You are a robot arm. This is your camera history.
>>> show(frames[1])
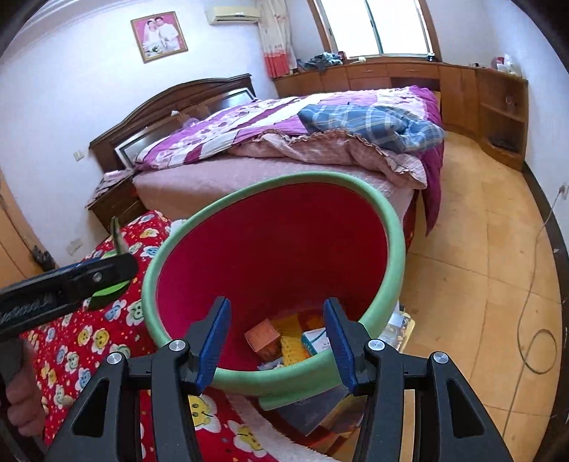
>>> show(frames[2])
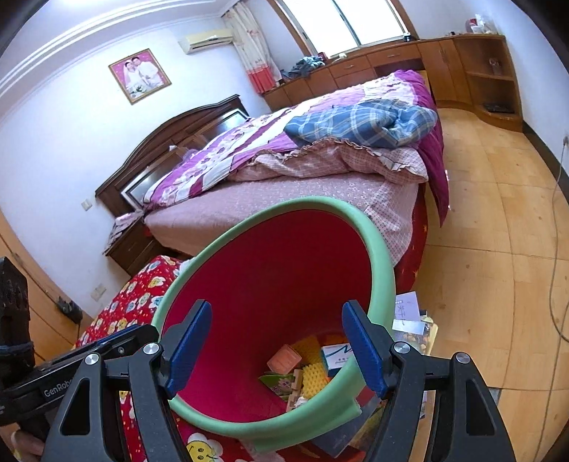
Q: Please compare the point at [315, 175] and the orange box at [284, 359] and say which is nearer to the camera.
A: orange box at [284, 359]
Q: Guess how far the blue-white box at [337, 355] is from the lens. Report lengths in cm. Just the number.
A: 27.9
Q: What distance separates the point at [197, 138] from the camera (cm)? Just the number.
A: 218.3
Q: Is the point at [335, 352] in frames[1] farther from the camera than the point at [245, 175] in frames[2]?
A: no
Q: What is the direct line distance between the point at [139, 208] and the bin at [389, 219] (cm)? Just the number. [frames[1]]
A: 192.0
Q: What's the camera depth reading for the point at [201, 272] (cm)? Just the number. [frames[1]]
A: 26.7
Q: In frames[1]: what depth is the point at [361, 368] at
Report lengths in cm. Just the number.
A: 6.6
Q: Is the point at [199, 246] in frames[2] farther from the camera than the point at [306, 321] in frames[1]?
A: yes
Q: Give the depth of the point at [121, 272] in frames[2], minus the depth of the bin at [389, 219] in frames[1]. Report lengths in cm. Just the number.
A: 155.0
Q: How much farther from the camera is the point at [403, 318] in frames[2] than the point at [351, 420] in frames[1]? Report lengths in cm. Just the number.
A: 9.9
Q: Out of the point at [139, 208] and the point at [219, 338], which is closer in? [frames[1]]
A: point at [219, 338]
